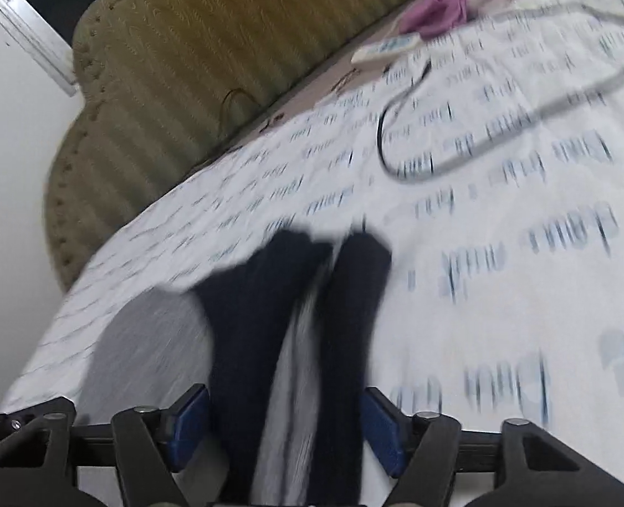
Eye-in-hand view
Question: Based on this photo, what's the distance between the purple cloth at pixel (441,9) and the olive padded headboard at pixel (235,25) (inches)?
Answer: My estimate is 22.3 in.

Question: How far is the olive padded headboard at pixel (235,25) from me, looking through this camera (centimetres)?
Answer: 99.7 cm, roughly.

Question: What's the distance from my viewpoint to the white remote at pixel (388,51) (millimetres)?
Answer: Roughly 732 mm.

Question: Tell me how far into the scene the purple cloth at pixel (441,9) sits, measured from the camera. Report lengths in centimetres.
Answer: Roughly 69.3 cm.

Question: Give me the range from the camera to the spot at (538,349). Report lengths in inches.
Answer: The spot at (538,349) sits about 5.4 in away.

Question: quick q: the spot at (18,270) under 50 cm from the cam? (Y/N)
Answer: N

